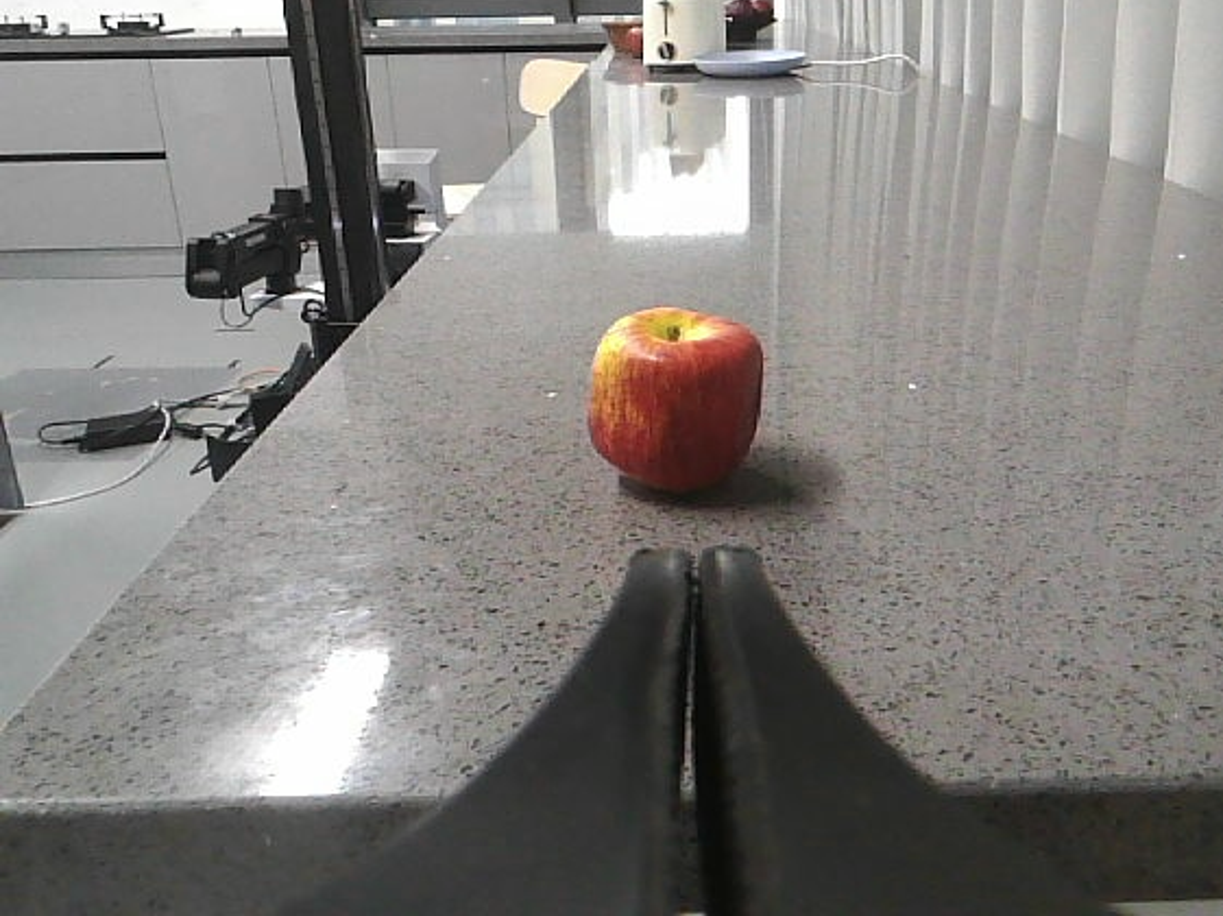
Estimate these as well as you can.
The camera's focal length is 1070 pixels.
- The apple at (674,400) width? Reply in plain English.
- Around 6.8cm, I'd say.
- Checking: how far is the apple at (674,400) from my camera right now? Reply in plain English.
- The depth is 40.7cm.
